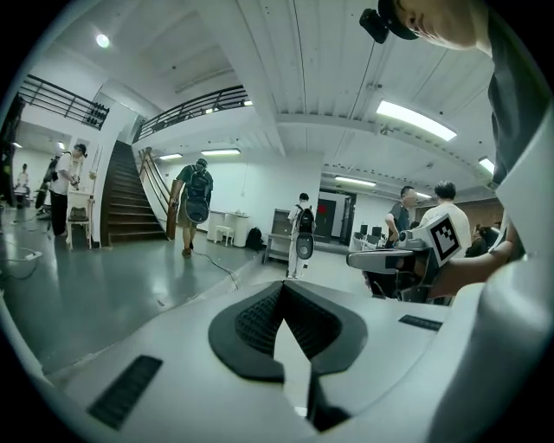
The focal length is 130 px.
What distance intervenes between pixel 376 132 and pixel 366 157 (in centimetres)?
137.7

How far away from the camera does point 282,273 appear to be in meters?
2.557

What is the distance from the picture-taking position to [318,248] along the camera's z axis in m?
4.724

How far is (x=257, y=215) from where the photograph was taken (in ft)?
10.632

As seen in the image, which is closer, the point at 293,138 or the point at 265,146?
the point at 293,138

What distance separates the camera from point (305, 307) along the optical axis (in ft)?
0.240

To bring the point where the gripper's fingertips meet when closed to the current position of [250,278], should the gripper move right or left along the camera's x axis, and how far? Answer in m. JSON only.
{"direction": "left", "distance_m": 0.501}

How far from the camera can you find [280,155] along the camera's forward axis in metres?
3.234

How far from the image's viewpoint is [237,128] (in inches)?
85.83

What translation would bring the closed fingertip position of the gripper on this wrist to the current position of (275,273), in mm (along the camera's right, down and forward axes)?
(-65, 1086, 2399)

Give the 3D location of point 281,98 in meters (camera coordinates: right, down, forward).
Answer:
(0.049, -1.830, 1.576)

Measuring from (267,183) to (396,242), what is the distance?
9.499 ft

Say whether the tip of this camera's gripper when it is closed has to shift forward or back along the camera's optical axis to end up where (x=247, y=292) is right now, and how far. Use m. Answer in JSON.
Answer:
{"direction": "back", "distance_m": 0.029}

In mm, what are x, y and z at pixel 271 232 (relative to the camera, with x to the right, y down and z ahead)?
(-173, 355, 3126)

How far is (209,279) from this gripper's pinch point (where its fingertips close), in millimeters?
1684

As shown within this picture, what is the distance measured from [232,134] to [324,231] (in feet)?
15.056

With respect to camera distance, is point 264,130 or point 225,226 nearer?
point 264,130

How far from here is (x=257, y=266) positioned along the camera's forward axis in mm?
2634

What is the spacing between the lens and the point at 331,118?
176.1 cm

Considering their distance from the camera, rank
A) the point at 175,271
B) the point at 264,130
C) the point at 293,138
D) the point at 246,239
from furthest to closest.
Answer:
1. the point at 246,239
2. the point at 293,138
3. the point at 264,130
4. the point at 175,271

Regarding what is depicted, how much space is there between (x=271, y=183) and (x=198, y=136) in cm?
218.1

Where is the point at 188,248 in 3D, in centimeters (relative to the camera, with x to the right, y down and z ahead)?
(-147.3, 50.9, 185.2)

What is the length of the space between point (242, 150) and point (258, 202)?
164.9cm

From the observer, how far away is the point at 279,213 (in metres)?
3.086

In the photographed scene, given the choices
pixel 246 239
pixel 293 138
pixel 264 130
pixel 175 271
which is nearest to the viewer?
pixel 175 271

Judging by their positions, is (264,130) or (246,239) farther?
(246,239)

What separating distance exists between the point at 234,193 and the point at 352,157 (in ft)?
10.691
